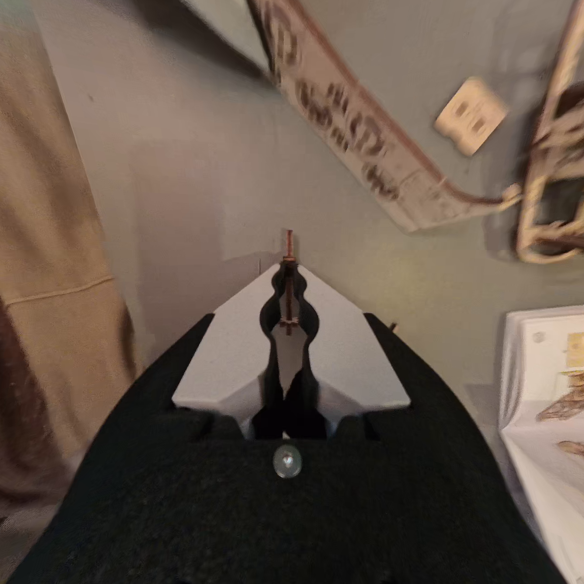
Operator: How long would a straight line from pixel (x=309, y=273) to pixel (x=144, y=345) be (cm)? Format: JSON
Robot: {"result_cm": 13.1}
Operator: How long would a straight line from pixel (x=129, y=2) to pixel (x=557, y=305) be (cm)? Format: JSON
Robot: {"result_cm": 30.7}
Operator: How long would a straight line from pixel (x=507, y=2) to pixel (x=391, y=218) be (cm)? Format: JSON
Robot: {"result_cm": 11.6}
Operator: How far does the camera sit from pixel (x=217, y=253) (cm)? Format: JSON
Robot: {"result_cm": 15.8}
